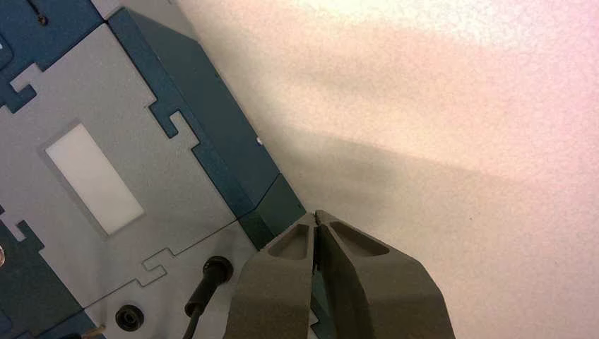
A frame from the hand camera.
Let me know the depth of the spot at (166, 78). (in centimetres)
12.1 cm.
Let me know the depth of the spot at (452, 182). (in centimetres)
20.5 cm.
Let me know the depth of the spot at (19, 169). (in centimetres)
13.4 cm.
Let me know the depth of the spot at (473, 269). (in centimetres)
21.6 cm.
